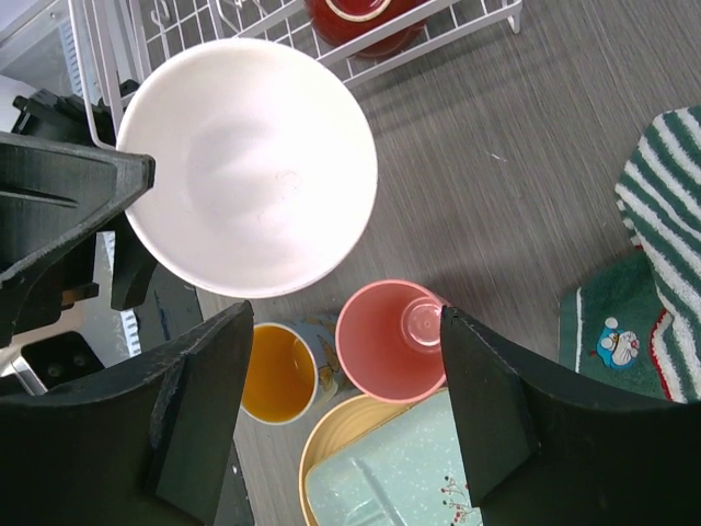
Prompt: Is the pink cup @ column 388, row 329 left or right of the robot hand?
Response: Right

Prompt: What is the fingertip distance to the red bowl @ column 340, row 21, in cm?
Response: Roughly 28.1 cm

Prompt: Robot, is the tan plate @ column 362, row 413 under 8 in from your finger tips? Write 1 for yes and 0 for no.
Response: 0

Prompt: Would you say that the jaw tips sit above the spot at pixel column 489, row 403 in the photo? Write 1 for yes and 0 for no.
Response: 1

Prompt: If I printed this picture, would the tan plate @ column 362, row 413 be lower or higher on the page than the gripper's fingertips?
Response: Lower

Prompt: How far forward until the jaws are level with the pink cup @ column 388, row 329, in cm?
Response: Roughly 12.8 cm

